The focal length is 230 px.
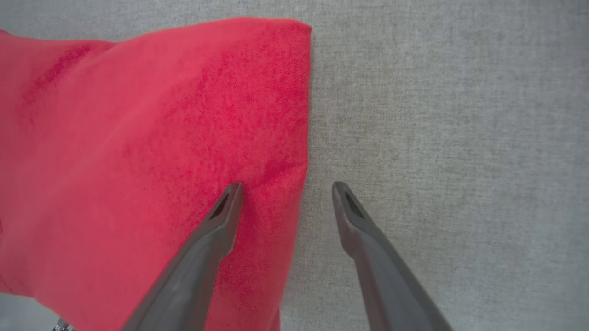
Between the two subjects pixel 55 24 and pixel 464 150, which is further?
pixel 55 24

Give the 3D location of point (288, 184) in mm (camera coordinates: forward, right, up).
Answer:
(111, -3, -10)

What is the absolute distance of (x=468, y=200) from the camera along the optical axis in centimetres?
10.0

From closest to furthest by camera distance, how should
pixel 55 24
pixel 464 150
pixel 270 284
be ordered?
pixel 464 150 < pixel 270 284 < pixel 55 24

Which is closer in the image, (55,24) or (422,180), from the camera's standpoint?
(422,180)

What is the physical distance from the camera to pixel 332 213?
113 millimetres

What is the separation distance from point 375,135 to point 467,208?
52mm

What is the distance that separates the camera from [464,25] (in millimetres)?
99

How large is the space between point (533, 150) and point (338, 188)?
86mm

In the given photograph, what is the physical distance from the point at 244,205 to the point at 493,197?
11.6 centimetres

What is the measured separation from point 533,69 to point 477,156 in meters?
0.044

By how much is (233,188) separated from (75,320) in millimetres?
156

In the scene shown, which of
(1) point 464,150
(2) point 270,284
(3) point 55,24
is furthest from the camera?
(3) point 55,24

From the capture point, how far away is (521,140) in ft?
0.312

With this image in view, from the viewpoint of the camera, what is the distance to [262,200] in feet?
0.384

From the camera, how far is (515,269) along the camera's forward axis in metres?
0.098

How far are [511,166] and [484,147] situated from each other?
14mm

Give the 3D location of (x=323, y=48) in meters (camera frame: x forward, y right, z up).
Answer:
(0.112, 0.015, 0.057)

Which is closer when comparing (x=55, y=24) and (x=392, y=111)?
(x=392, y=111)

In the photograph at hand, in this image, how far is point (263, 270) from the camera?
0.122 metres

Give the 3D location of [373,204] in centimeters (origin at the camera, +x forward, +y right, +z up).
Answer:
(10.9, 3.8, -1.9)

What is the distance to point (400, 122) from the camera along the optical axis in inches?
4.15

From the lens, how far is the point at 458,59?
10.0 cm
